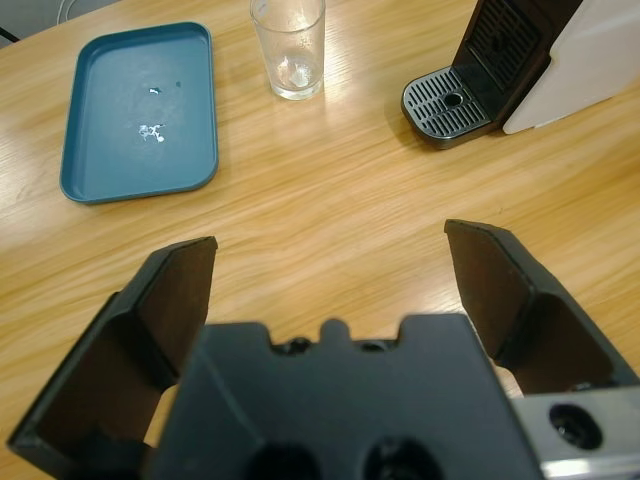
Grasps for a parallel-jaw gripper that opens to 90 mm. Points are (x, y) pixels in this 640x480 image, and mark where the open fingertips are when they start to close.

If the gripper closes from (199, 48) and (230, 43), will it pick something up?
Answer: No

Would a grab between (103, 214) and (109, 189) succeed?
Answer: Yes

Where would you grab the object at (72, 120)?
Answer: [[64, 121], [87, 117]]

